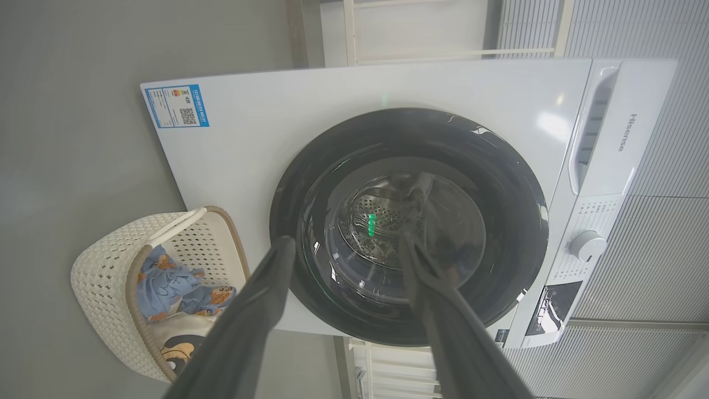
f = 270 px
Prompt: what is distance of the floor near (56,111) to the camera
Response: About 34.5 cm.

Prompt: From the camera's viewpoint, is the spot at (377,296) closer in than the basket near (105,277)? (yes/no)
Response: No.

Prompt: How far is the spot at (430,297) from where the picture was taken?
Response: 7.8 cm, roughly.

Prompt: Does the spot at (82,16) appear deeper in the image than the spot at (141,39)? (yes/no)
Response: No.

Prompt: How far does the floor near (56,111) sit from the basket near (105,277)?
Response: Straight line: 23.8 cm.

